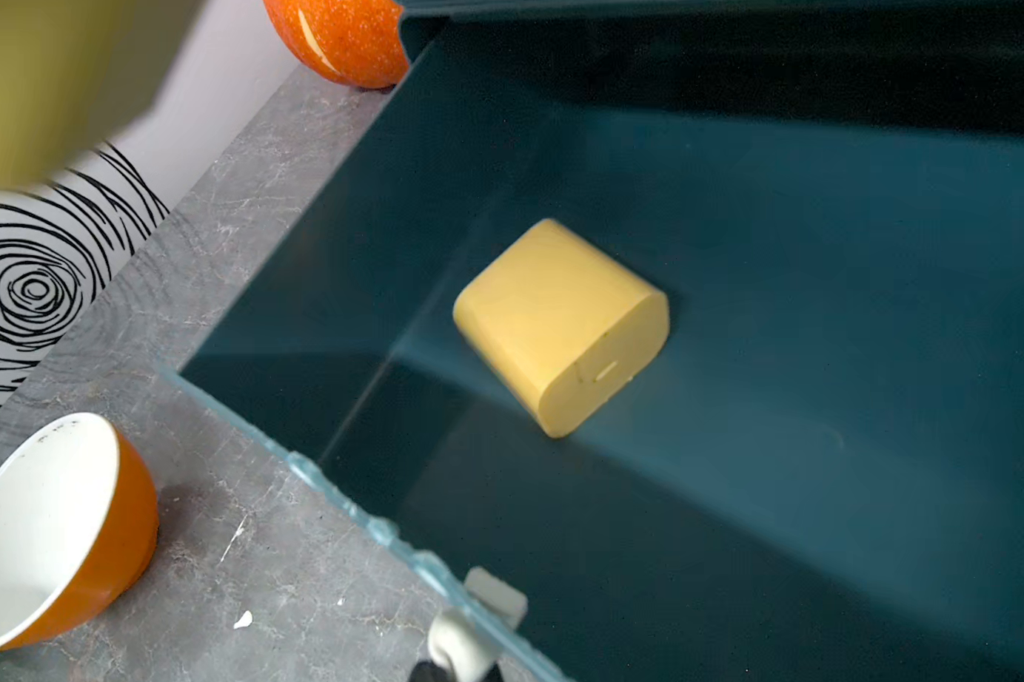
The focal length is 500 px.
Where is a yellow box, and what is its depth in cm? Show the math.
Location: (563, 321)
Edges: (505, 250), (623, 385)
Span in the image = sqrt((623 - 505)^2 + (385 - 250)^2) = 179 px
True span: about 4.7 cm
Depth = focal length * true span / span in the image = 500 * 4.7 / 179 = 13.1 cm
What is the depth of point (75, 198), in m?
0.49
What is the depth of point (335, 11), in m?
0.35
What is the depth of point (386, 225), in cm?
15.7
